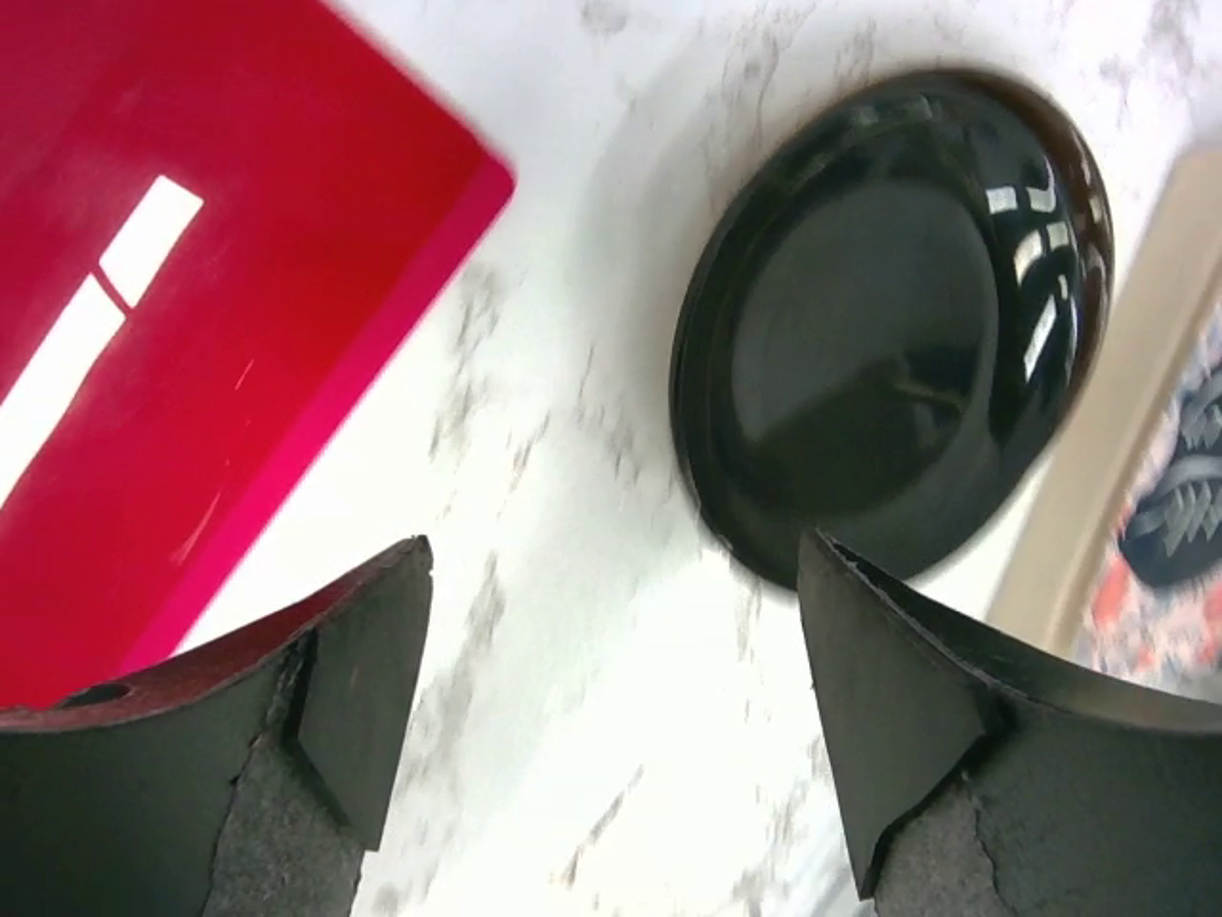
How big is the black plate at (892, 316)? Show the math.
Actual size ≈ 15.5 cm
Edges: (735, 554), (1039, 97)
Size in pixels = sqrt((1039 - 735)^2 + (554 - 97)^2) = 549 px
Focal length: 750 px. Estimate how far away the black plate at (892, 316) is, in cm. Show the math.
Distance from the camera = focal length * actual size / size in pixels = 750 * 15.5 / 549 = 21.2 cm
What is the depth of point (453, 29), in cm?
17.3
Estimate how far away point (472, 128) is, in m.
0.182
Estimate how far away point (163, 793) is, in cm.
6.3
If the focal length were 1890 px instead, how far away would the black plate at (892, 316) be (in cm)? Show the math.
Distance from the camera = focal length * actual size / size in pixels = 1890 * 15.5 / 549 = 53.4 cm
